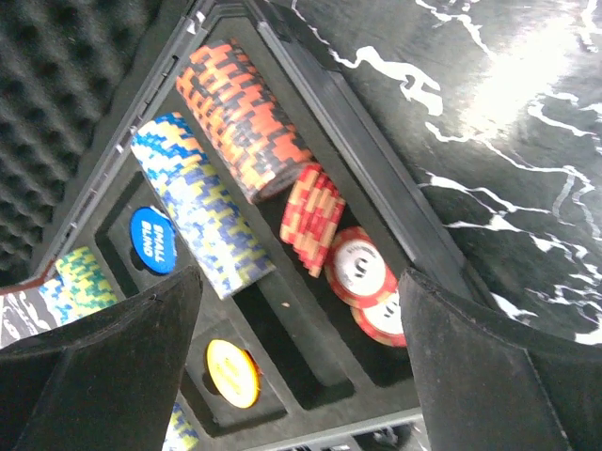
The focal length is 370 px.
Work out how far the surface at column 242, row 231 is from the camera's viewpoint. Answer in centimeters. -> I'd estimate 18.4cm.
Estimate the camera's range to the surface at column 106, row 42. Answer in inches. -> Around 7.1in.
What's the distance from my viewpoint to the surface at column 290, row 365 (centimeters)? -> The depth is 21.2cm.
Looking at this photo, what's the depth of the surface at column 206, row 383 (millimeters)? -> Roughly 268mm from the viewpoint.
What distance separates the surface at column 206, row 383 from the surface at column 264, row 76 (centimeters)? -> roughly 21.6cm
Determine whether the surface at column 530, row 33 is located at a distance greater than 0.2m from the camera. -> nope
